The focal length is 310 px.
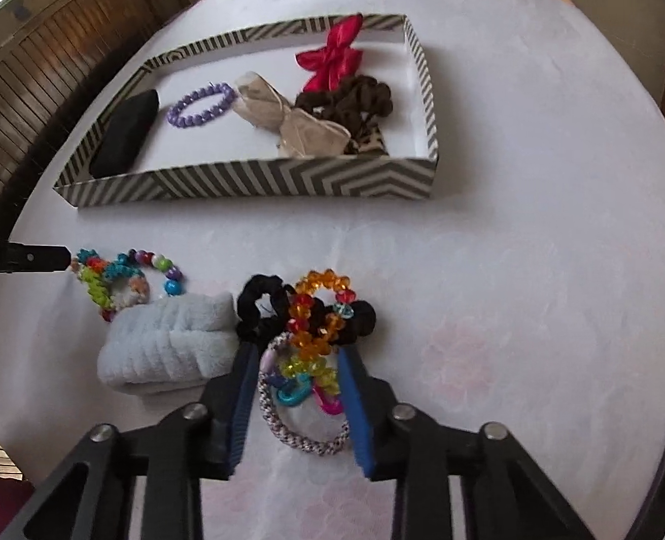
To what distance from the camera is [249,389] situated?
9.7 centimetres

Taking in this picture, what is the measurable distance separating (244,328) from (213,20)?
485 mm

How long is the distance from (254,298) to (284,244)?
4.4cm

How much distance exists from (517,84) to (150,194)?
345 millimetres

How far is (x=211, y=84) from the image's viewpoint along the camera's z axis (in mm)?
258

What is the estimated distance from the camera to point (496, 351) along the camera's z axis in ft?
0.467

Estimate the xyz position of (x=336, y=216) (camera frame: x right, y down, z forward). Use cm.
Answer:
(0.3, -3.2, 18.4)

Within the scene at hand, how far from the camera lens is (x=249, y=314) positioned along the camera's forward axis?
15.1 cm

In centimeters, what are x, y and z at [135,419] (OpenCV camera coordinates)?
(-11.8, 9.3, 14.6)

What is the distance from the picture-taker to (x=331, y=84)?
22.1 cm

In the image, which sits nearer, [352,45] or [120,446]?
[120,446]

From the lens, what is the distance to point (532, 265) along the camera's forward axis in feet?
0.515

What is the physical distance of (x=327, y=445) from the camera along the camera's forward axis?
0.127 metres

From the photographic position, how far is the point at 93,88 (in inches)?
15.74

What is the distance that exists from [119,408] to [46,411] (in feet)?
0.321

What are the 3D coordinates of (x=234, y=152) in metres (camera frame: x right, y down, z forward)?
(-0.073, -0.091, 0.219)

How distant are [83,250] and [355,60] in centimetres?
26.9

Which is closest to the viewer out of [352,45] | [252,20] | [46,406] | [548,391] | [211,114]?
[548,391]

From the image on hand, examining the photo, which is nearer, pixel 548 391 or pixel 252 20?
pixel 548 391

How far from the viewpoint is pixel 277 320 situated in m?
0.152

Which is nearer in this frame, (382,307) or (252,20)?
(382,307)

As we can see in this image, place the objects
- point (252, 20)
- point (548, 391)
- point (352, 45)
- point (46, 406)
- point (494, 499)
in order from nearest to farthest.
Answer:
point (494, 499), point (548, 391), point (46, 406), point (352, 45), point (252, 20)

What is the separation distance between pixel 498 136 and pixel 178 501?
0.871 ft
